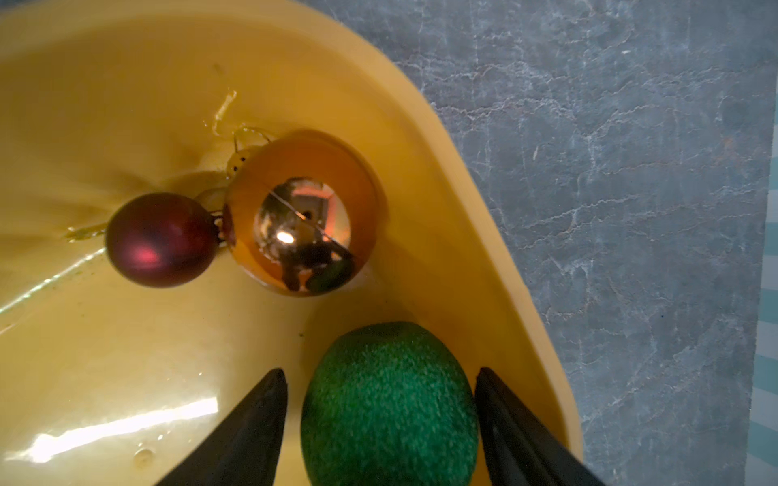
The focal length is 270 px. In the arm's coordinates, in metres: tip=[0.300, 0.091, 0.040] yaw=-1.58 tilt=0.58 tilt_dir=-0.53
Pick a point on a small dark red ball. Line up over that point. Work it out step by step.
Small dark red ball: pixel (160, 233)
Where the gripper would land: (384, 390)
Error right in the image ≈ -0.067 m
Error up in the image ≈ 0.050 m
Image right, in the arm's axes = (cos(yaw), sin(yaw)) = (cos(-1.58), sin(-1.58)) = (-0.009, -1.000)
Image up, in the arm's axes = (-sin(yaw), cos(yaw)) = (1.000, -0.009)
Move = error right × image right + error up × image up = -0.067 × (-0.009, -1.000) + 0.050 × (1.000, -0.009) = (0.051, 0.067) m
Target = tip + move = (0.300, 0.091) + (0.051, 0.067) = (0.351, 0.158) m
Length of the move = √(0.051² + 0.067²) = 0.084 m
Lined up before moving (within 0.02 m)? 0.084 ≥ 0.02, so no
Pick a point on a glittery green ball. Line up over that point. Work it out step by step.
Glittery green ball: pixel (390, 419)
Where the gripper would land: (384, 390)
Error right in the image ≈ -0.004 m
Error up in the image ≈ 0.002 m
Image right, in the arm's axes = (cos(yaw), sin(yaw)) = (cos(-1.58), sin(-1.58)) = (-0.009, -1.000)
Image up, in the arm's axes = (-sin(yaw), cos(yaw)) = (1.000, -0.009)
Move = error right × image right + error up × image up = -0.004 × (-0.009, -1.000) + 0.002 × (1.000, -0.009) = (0.002, 0.004) m
Target = tip + move = (0.300, 0.091) + (0.002, 0.004) = (0.302, 0.095) m
Length of the move = √(0.002² + 0.004²) = 0.004 m
Lined up before moving (within 0.02 m)? 0.004 < 0.02, so yes
